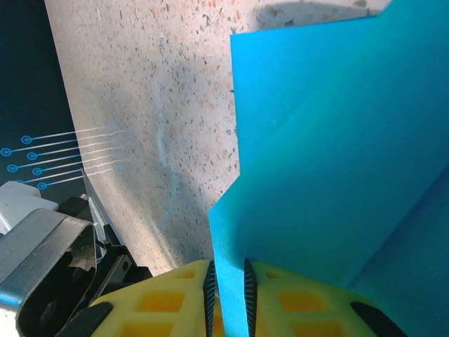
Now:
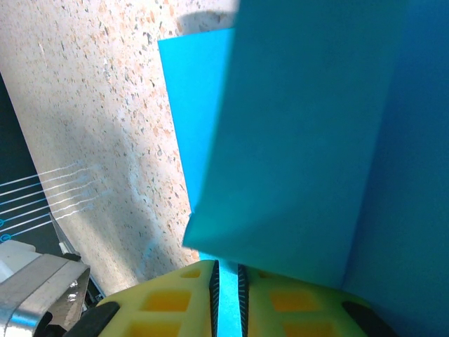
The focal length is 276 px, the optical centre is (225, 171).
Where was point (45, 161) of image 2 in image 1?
[85, 119]
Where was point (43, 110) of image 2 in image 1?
[91, 72]
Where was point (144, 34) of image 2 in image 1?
[204, 16]
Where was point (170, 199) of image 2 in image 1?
[204, 165]
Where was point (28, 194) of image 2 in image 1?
[64, 148]
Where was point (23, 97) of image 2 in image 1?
[71, 57]
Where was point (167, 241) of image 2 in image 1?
[196, 203]
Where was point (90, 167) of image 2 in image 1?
[131, 130]
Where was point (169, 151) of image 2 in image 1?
[211, 123]
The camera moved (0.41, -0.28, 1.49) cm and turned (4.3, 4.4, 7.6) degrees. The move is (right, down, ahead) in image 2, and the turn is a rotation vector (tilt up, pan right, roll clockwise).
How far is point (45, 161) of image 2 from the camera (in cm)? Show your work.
Match in image 1: (85, 119)
Lens distortion: small
Corrected for the turn = (85, 119) rotated by (-4.3, -4.4, -7.6) degrees = (54, 159)
Disparity in x = 54 - 45 = 9 px, too small to triangulate
Depth ≈ 38.7 cm
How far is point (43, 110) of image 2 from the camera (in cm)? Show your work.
Match in image 1: (91, 72)
Lens distortion: small
Corrected for the turn = (91, 72) rotated by (-4.3, -4.4, -7.6) degrees = (56, 111)
Disparity in x = 56 - 43 = 13 px
Pixels from centre = 56 - 225 = -169 px
Depth = (focal length * move right - pixels from centre * move ahead) / disparity = (276 * 0.41 - (-169) * 1.49) / 13 = (113.16 - (-251.81)) / 13 = 364.97 / 13 = 28.1 cm
